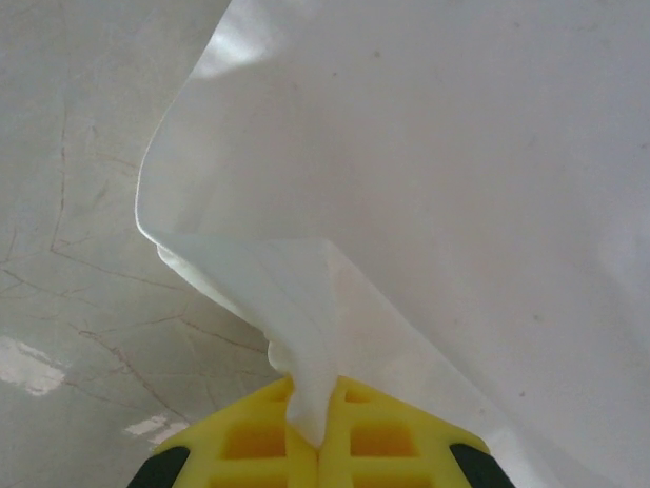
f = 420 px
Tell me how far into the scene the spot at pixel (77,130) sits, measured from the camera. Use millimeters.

Somewhere near 108 mm.

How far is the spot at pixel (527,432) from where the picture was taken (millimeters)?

Estimated at 162 mm.

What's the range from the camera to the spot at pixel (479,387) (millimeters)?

The camera is 154 mm from the spot at pixel (479,387).

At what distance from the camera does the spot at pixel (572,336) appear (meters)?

0.167 m or so.

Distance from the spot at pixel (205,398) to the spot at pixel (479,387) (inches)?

~3.9 in

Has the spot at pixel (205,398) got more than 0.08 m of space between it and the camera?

Yes.

